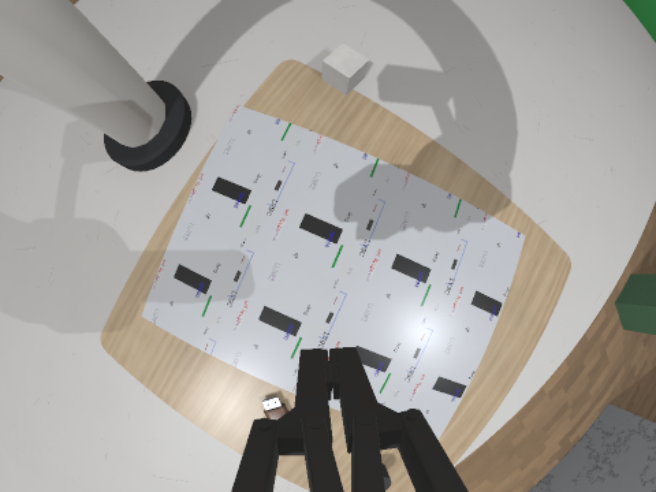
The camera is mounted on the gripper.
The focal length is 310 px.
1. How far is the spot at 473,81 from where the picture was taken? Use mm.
268 mm
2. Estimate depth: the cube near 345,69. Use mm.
230 mm
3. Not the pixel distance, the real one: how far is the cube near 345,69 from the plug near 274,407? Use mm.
288 mm
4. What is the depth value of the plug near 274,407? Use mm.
229 mm
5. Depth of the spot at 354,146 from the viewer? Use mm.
255 mm
